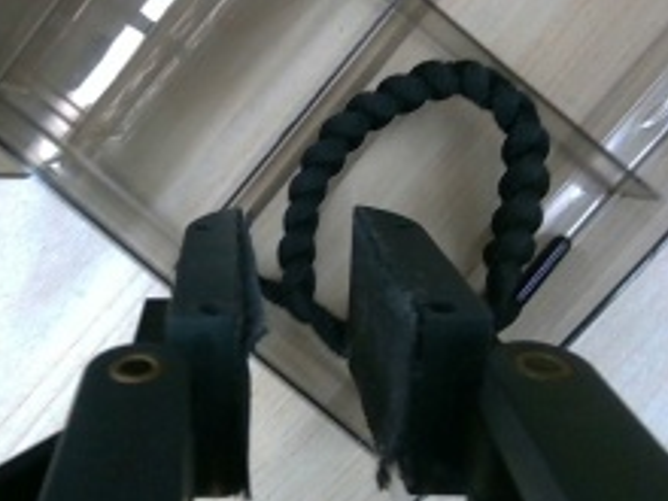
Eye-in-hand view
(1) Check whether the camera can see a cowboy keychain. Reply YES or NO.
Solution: NO
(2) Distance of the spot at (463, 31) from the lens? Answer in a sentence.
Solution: The spot at (463, 31) has a depth from the camera of 148 mm.
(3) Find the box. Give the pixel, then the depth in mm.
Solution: (104, 138), 151 mm
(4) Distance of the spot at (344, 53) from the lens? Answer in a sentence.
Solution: The distance from the camera to the spot at (344, 53) comes out to 150 mm.
